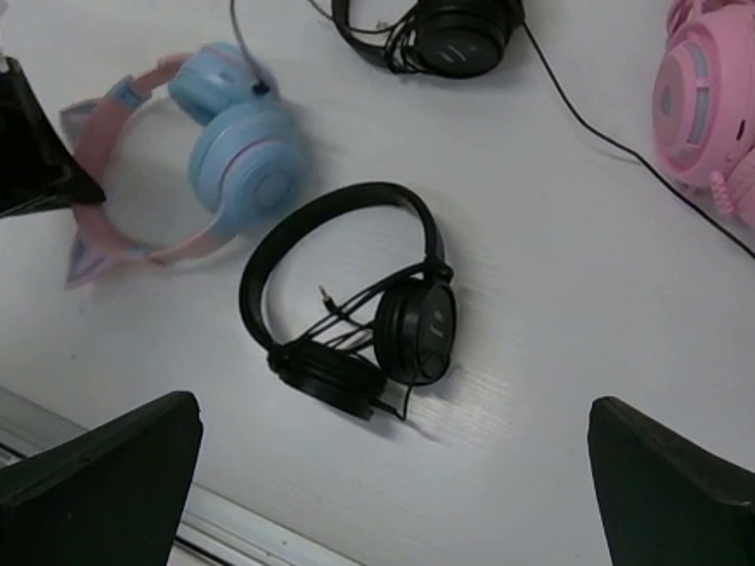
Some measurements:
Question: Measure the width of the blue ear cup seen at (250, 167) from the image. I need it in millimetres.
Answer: Roughly 82 millimetres

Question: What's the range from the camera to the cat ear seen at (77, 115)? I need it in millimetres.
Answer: Roughly 589 millimetres

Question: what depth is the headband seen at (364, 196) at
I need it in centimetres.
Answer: Roughly 50.8 centimetres

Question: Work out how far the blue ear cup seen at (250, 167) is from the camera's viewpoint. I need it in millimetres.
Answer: Roughly 470 millimetres

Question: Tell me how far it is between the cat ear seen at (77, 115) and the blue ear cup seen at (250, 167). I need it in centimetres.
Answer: Roughly 22.9 centimetres

